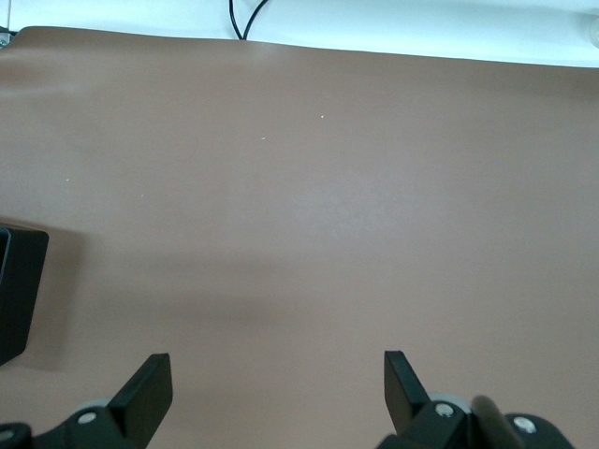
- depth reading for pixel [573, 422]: 65.3 centimetres.
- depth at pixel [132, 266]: 64.5 centimetres.
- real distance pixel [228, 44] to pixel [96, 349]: 59.7 centimetres.
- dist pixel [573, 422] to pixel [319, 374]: 47.0 centimetres.
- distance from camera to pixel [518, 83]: 65.8 centimetres.
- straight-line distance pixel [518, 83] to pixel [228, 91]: 53.0 centimetres.
